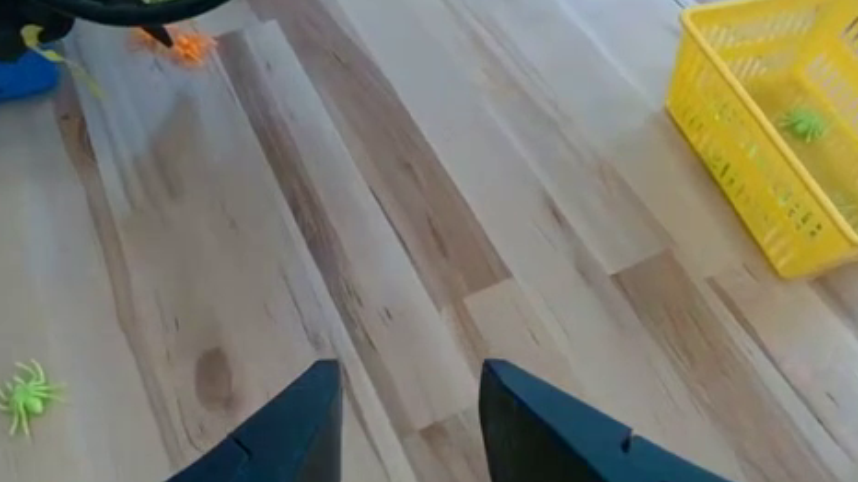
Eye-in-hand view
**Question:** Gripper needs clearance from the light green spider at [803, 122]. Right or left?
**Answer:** Left.

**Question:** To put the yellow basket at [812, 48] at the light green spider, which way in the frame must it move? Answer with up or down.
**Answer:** Down.

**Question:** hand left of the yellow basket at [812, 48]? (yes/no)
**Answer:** Yes.

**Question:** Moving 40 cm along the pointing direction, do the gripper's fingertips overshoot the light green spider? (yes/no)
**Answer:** Yes.

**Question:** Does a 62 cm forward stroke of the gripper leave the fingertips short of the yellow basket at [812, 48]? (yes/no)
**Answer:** No.

